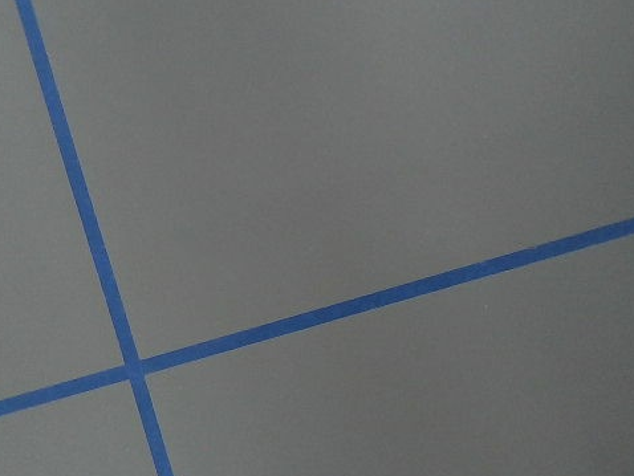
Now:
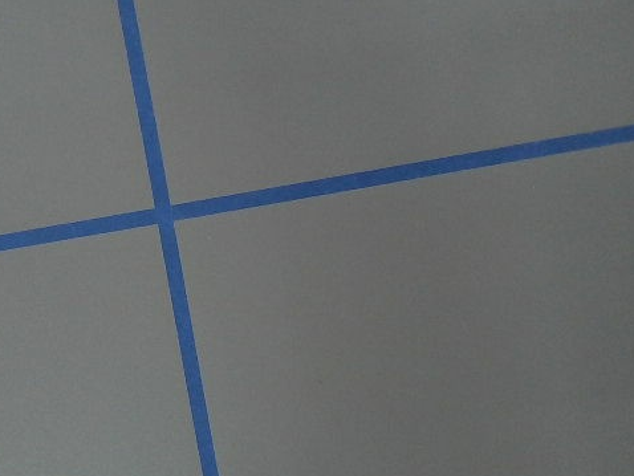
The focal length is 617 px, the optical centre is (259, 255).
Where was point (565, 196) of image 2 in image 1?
[524, 310]
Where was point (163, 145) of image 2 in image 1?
[127, 303]
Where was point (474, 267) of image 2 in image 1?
[443, 388]
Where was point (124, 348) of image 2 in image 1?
out of view
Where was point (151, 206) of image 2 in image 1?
[120, 362]
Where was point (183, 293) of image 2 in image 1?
[162, 444]
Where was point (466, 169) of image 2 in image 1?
[423, 294]
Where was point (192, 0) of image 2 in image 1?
[139, 163]
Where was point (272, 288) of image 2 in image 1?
[248, 430]
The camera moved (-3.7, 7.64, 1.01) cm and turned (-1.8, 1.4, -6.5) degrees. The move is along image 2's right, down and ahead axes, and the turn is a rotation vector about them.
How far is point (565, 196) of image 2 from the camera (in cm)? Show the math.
Match in image 1: (524, 310)
Lens distortion: small
With the camera's turn undone = (524, 310) rotated by (1.8, -1.4, 6.5) degrees = (499, 318)
Parallax in y = 318 - 196 = 122 px
Pixels from centre = 318 - 255 = 63 px
Depth = (focal length · move down - pixels from centre · move ahead) / parallax = (617 · 7.64 - 63 · 1.01) / 122 = (4713.88 - 63.63) / 122 = 4650.25 / 122 = 38.1 cm
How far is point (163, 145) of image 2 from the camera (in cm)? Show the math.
Match in image 1: (127, 303)
Lens distortion: small
With the camera's turn undone = (127, 303) rotated by (1.8, -1.4, 6.5) degrees = (108, 268)
Parallax in y = 268 - 145 = 123 px
Pixels from centre = 268 - 255 = 13 px
Depth = (focal length · move down - pixels from centre · move ahead) / parallax = (617 · 7.64 - 13 · 1.01) / 123 = (4713.88 - 13.13) / 123 = 4700.75 / 123 = 38.2 cm
